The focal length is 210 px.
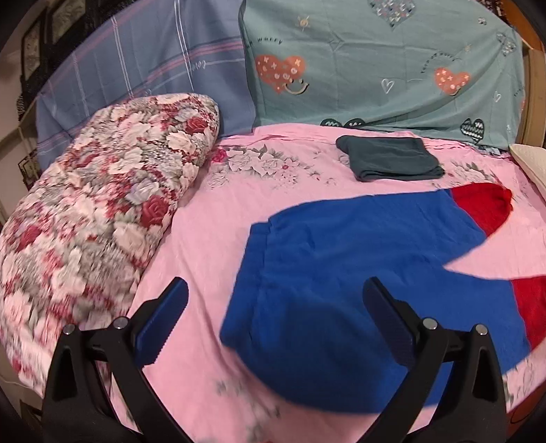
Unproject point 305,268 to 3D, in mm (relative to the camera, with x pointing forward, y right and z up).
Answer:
(269, 42, -61)

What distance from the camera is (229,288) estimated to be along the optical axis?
0.931 feet

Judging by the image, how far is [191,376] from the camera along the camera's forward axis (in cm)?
18.4

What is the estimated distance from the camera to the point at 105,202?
0.930 ft

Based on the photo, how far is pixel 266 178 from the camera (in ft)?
1.56

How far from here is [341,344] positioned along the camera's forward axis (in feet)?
0.63

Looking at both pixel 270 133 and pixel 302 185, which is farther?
pixel 270 133

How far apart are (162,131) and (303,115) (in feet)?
1.44

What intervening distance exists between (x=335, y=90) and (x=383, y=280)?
1.887 feet

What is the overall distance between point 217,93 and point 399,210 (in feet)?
1.97

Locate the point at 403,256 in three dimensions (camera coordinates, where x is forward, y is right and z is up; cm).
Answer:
(25.7, 18.2, -5.0)

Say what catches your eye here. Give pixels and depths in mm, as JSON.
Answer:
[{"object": "rolled floral quilt", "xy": [101, 204], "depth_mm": 279}, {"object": "pink floral bedsheet", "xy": [211, 240], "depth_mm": 355}]

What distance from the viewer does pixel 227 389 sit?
0.17m

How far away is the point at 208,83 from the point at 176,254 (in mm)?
540

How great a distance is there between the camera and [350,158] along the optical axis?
46.3cm

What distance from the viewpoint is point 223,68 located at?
50.5 cm

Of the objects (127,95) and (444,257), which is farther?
(127,95)

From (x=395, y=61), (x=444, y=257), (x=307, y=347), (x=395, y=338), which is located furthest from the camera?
(x=395, y=61)
